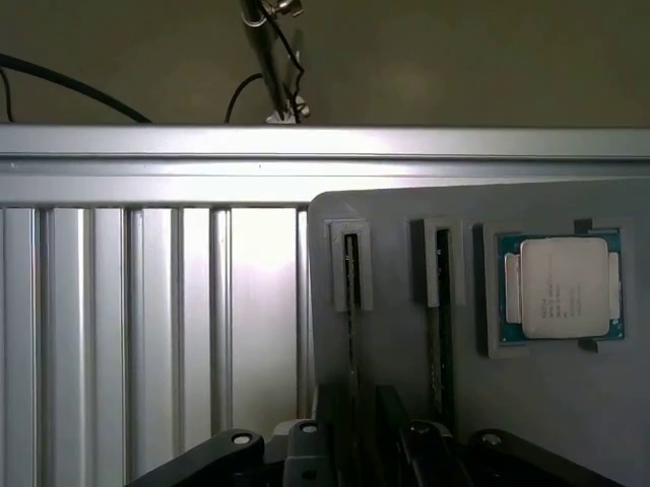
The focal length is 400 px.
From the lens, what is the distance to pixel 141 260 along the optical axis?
0.18 m

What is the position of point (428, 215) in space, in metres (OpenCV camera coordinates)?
(0.046, -0.014, 0.176)

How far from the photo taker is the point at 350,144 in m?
0.18

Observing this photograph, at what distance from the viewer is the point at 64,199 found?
0.18m

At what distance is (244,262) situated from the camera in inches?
7.20

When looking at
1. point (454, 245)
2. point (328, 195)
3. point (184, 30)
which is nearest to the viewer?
point (454, 245)

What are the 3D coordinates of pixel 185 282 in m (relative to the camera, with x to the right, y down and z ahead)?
(-0.063, 0.016, 0.182)

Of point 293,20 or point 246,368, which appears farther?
point 293,20

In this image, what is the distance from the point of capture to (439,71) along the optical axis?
3.447 feet

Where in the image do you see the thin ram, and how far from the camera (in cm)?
[351, 276], 15.5 cm

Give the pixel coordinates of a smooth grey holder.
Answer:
[391, 335]

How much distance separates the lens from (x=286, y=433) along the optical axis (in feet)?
0.33

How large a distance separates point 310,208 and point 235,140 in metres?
0.05

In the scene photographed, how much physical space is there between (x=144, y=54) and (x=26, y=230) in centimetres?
103.2

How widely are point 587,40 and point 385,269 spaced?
126.3cm

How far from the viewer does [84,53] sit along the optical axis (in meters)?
1.02

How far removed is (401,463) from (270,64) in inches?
17.23

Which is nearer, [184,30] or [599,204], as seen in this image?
[599,204]

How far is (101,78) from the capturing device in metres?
1.02
